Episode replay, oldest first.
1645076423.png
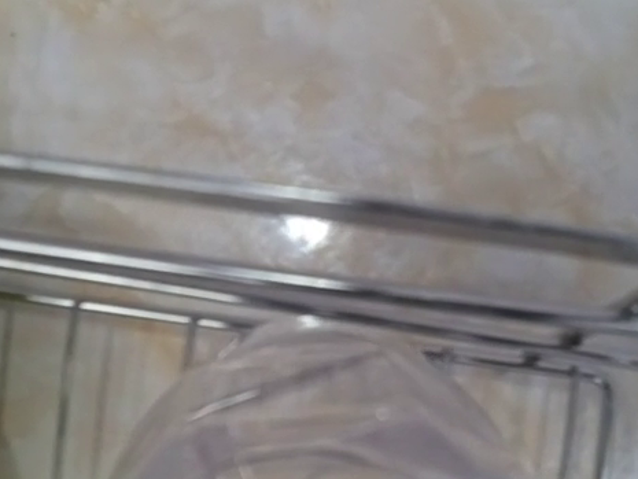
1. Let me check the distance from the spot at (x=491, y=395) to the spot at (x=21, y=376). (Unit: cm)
about 13.1 cm
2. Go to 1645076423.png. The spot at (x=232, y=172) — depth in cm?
about 19.2 cm
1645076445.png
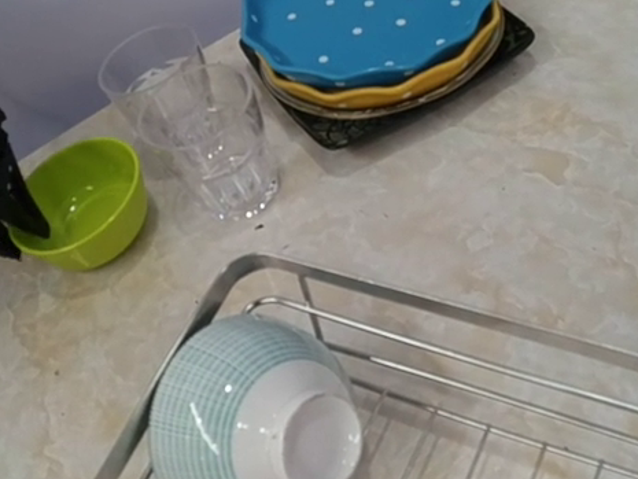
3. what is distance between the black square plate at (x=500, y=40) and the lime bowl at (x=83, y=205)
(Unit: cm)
about 35.5 cm
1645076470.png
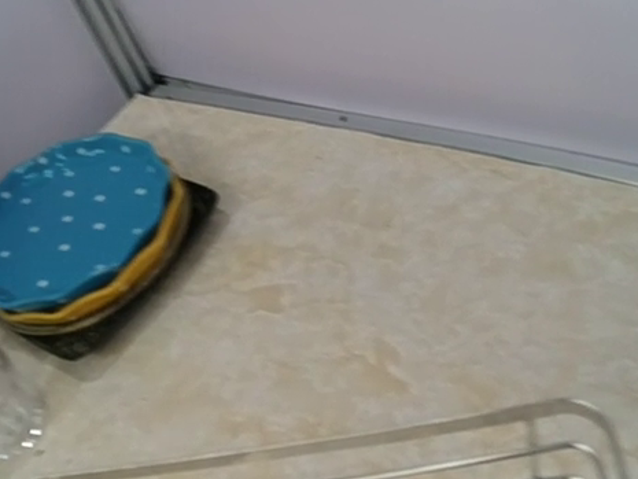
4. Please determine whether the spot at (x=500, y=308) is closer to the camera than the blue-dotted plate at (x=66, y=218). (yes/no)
yes
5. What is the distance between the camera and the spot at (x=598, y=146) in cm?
about 55.0 cm
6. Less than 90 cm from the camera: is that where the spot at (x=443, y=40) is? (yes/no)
yes
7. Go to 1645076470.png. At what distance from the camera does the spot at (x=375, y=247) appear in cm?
about 54.0 cm
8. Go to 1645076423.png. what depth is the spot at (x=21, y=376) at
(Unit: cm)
about 18.6 cm
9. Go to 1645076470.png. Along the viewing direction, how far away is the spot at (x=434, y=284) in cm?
about 50.1 cm
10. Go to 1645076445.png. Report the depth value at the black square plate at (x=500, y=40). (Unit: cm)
about 50.8 cm
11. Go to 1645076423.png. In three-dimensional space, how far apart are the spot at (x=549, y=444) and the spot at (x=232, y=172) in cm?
about 11.4 cm
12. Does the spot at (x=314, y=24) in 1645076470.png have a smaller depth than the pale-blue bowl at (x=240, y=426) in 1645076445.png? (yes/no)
no
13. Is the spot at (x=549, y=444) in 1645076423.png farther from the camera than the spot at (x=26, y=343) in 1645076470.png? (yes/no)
no
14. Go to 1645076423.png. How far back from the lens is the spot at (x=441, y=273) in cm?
about 18.7 cm
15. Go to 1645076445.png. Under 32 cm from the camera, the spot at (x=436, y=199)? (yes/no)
no
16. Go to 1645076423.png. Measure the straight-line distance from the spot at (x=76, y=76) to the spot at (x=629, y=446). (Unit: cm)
about 19.0 cm
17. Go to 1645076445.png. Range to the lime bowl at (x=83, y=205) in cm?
about 55.7 cm
